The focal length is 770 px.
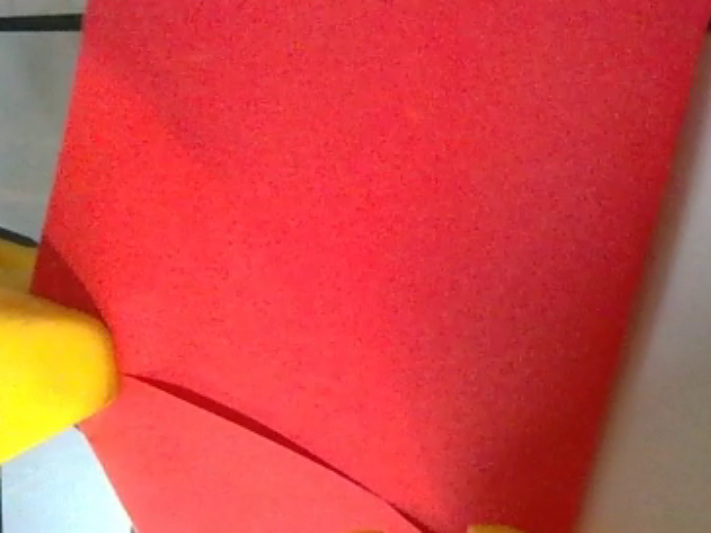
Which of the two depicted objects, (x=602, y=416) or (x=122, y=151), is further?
(x=122, y=151)

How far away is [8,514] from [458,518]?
0.211 metres

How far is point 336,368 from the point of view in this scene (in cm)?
11.2

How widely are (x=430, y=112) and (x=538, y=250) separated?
0.074 ft

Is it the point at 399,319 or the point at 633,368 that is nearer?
the point at 633,368

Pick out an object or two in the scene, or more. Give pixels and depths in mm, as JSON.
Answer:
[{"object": "paper", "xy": [411, 100], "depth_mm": 99}]

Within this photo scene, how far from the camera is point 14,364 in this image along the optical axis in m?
0.124

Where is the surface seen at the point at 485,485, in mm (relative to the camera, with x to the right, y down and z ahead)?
(17, 28, 97)

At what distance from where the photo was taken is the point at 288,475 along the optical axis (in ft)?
0.396

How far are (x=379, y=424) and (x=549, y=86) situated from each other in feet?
0.168

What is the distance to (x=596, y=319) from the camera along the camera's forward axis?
0.085 m

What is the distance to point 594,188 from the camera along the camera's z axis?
0.083 metres

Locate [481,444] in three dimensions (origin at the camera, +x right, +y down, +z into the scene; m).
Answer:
(0.016, 0.023, 0.097)

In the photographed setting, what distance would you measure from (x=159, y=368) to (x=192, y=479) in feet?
0.067

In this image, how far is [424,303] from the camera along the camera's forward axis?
0.101m

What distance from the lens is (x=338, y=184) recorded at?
0.357 ft

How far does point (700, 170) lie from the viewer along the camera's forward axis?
7.5 cm

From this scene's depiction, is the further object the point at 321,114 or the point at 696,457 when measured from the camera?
the point at 321,114
